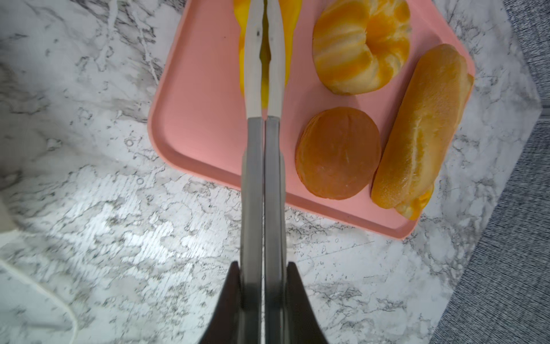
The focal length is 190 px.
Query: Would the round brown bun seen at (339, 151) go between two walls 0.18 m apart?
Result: Yes
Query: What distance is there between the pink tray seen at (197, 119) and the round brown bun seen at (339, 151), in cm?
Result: 13.0 cm
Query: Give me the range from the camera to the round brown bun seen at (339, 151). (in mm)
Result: 177 mm
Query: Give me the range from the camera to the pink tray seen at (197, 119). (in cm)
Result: 16.9 cm
